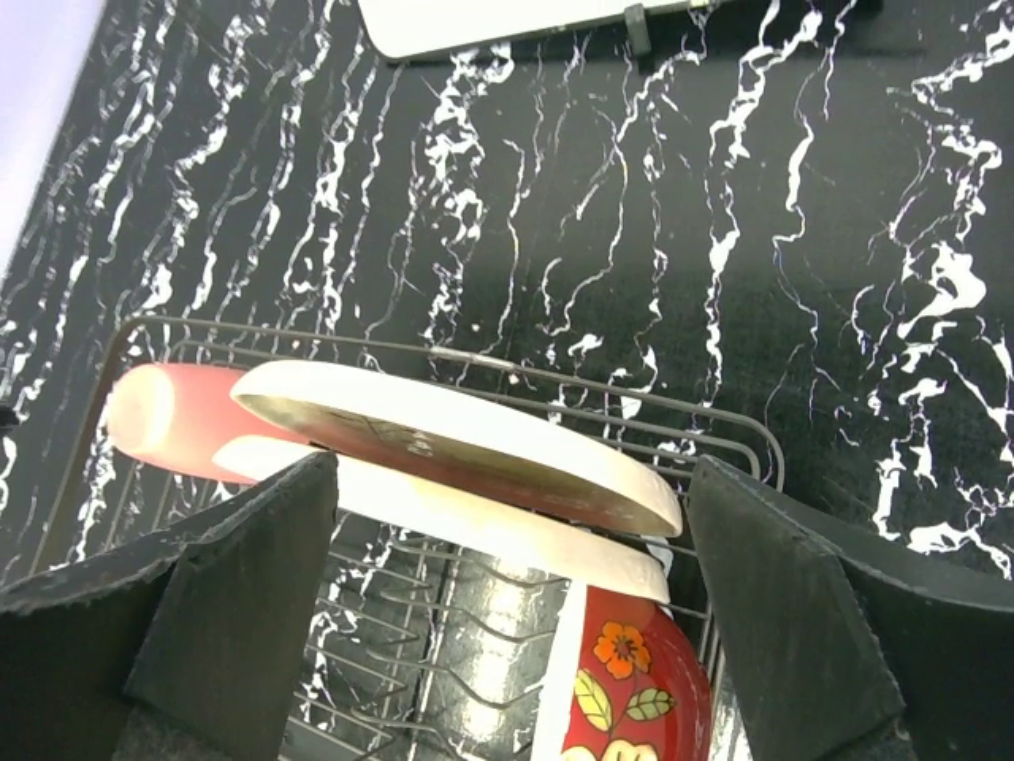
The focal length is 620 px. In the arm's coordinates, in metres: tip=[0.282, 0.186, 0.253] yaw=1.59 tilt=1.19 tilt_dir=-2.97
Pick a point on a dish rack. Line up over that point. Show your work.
Dish rack: at (385, 682)
Where the gripper would land: (595, 502)
Error right in the image ~ -0.183 m
Error up in the image ~ -0.093 m
Image right, in the arm's axes = (cos(yaw), sin(yaw)) = (cos(1.59), sin(1.59)) = (-0.019, 1.000)
Image up, in the arm's axes = (-sin(yaw), cos(yaw)) = (-1.000, -0.019)
Move = error right * image right + error up * image up = -0.183 * (-0.019, 1.000) + (-0.093) * (-1.000, -0.019) = (0.096, -0.181) m
New position = tip + move = (0.282, 0.186) + (0.096, -0.181) = (0.378, 0.005) m
Length of the move = sqrt(0.096**2 + (-0.181)**2) = 0.205 m
Lined up before moving (within 0.02 m)? 0.205 >= 0.02, so no
